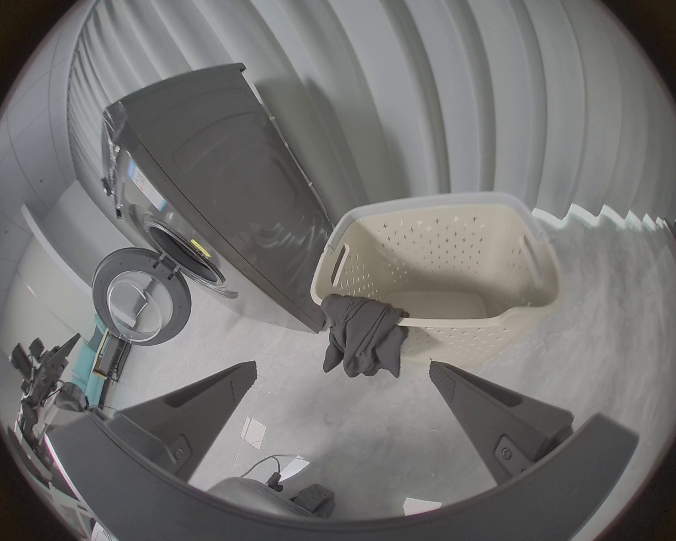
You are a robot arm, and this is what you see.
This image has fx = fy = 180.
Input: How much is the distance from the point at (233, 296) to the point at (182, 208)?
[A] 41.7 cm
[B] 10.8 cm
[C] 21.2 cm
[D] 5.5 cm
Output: A
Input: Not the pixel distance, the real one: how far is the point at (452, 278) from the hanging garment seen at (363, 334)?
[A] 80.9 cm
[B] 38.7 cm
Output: B
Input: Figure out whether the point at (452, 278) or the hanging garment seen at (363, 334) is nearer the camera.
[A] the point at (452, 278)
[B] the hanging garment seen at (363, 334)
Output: B
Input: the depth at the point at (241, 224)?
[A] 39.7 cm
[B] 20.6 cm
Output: A
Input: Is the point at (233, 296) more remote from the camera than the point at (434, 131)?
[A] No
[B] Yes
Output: B
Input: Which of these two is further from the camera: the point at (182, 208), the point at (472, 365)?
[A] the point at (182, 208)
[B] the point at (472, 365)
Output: B
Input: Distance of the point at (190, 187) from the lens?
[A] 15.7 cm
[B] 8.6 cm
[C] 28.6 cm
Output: C
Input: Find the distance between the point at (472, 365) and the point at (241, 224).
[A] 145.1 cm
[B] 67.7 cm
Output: B
